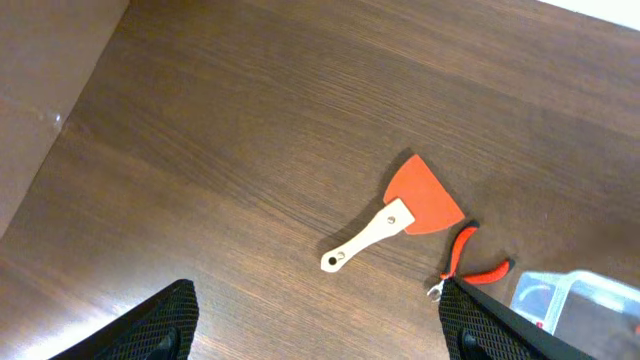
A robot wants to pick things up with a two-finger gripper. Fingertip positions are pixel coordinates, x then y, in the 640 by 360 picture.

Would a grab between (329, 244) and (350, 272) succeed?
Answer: No

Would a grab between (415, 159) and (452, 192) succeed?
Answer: No

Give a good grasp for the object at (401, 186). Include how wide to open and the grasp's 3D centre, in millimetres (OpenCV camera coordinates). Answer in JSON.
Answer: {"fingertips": [[368, 208], [395, 244]], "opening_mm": 56, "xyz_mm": [77, 57, 415]}

